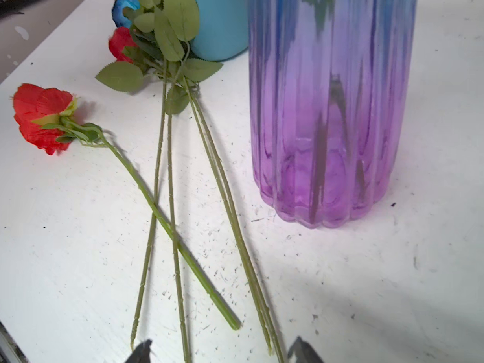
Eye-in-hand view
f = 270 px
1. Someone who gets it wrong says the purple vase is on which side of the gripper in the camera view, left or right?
Left.
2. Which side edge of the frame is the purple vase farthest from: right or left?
Left.
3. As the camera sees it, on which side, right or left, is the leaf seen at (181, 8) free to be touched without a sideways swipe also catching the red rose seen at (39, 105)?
Right.
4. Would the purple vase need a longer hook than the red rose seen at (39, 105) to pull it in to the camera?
No.
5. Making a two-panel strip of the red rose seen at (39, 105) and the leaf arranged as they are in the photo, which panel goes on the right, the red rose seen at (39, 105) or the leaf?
The leaf.
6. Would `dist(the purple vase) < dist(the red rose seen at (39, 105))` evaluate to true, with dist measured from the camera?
Yes.
